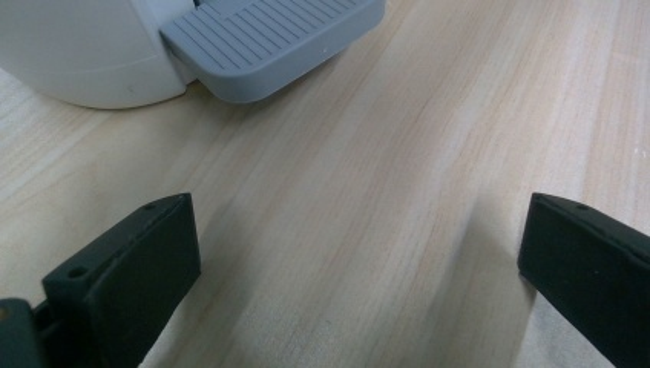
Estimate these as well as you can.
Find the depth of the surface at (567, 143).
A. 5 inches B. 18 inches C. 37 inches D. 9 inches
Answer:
A
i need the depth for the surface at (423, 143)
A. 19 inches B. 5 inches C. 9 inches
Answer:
B
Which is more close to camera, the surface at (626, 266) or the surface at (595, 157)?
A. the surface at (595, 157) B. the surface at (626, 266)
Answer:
B
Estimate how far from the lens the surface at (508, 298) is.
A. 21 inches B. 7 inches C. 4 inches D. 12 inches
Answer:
C
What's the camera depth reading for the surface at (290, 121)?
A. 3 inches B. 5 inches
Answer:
B
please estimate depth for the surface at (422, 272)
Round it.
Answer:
4 inches
